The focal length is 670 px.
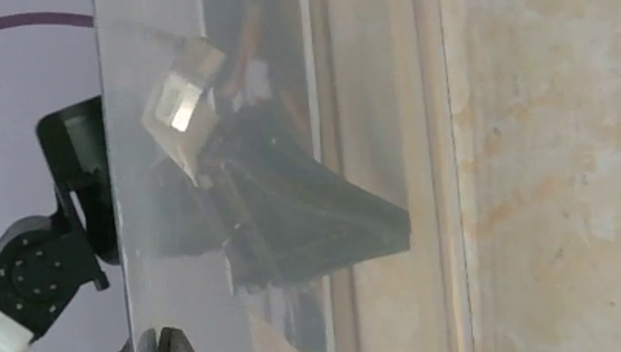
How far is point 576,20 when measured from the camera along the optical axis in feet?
1.02

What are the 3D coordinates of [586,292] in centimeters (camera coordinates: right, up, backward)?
(12.0, -5.3, -32.1)

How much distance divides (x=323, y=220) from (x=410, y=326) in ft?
0.21

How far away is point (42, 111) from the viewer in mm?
779

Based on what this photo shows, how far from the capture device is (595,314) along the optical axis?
0.32 m

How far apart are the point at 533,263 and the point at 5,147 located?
629 millimetres

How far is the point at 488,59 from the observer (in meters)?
0.36

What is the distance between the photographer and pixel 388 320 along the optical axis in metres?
0.33

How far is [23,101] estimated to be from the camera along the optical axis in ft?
2.53

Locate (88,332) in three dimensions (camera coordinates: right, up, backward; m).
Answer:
(-0.272, -0.192, -0.779)

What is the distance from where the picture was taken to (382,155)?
0.30 metres

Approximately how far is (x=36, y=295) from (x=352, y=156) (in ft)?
0.80

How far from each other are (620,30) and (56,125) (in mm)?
317

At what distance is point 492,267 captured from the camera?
0.38 metres

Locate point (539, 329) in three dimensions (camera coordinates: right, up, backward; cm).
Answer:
(11.1, -7.7, -35.0)

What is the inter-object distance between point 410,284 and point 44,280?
0.806 feet

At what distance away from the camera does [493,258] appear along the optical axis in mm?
376
